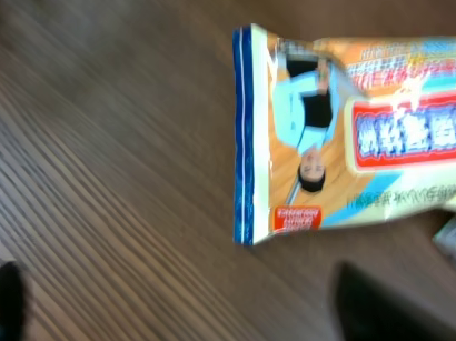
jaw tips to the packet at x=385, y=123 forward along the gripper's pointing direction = 14.5 cm
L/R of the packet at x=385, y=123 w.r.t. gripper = right
